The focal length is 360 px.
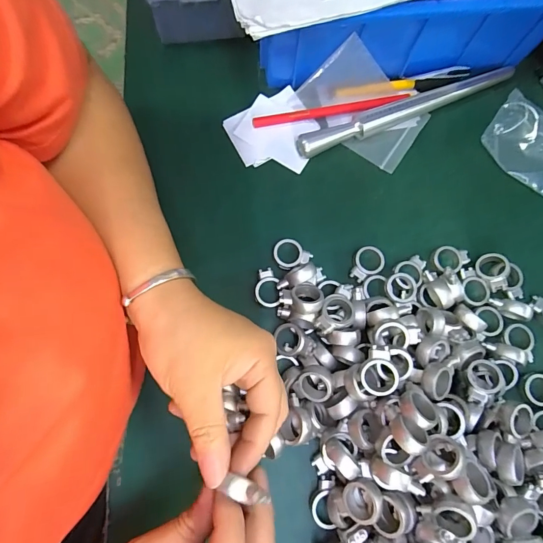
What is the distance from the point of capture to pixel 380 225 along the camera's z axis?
1.099 feet

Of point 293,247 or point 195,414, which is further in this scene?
point 293,247

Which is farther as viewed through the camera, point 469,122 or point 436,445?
point 469,122

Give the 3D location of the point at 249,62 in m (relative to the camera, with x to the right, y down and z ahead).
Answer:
(-0.022, -0.211, 0.365)

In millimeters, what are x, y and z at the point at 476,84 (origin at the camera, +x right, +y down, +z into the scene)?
(201, -184, 356)

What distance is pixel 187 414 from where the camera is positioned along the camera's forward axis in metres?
0.196

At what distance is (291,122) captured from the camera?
0.347 m

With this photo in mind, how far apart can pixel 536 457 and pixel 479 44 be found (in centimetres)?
34.8

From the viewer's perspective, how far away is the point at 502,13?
0.986 feet

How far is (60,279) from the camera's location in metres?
0.171

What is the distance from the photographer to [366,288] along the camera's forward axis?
0.310m

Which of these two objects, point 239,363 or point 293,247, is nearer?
point 239,363

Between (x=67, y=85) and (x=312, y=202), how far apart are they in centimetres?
20.8

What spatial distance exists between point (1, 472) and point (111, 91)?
0.242 m

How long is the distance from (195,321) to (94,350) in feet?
0.182

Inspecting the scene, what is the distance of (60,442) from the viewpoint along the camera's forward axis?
0.188 meters

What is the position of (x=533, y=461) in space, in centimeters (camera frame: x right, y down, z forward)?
(18.7, 13.6, 25.9)

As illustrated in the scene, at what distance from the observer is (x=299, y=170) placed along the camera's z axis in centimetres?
34.4

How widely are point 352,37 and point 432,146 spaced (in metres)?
0.127

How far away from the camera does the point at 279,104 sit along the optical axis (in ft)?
1.158

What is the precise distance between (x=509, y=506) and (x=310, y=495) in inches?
5.29

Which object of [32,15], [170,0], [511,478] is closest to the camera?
[32,15]

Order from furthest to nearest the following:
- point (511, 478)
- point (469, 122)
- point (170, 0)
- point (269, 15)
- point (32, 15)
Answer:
point (469, 122)
point (170, 0)
point (269, 15)
point (511, 478)
point (32, 15)
